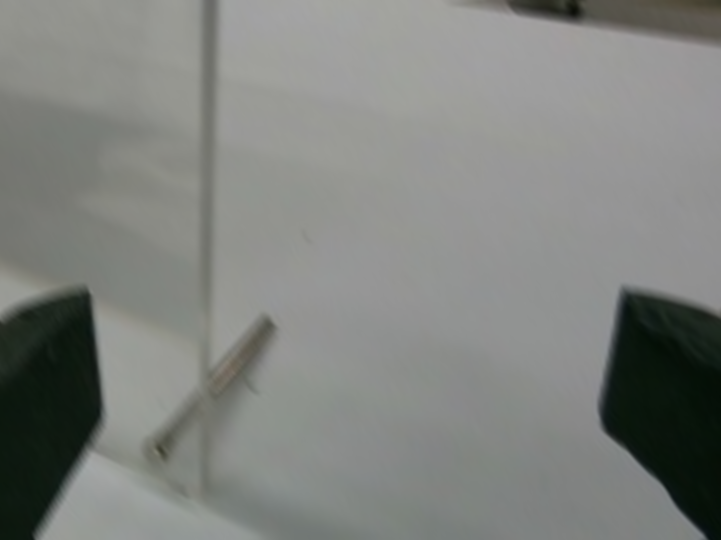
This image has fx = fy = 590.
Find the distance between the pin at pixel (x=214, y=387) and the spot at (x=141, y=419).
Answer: Estimated: 0.026 m.
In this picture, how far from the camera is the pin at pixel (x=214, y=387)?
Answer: Roughly 0.194 m from the viewpoint.
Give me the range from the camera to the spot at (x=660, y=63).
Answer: It's about 0.401 m away.
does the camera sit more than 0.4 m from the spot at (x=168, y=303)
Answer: No
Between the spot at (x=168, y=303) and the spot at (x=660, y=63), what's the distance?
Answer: Close to 0.355 m.
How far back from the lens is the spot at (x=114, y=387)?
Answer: Estimated at 0.191 m.
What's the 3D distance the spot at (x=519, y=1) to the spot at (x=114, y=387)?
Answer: Somewhere around 1.993 m.
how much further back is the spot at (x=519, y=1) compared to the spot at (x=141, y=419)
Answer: My estimate is 1.705 m.
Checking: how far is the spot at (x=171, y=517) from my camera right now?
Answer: 0.161 m, roughly.
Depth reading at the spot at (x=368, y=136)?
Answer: Roughly 0.315 m.
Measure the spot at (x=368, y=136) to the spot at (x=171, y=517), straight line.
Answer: I'd say 0.217 m.
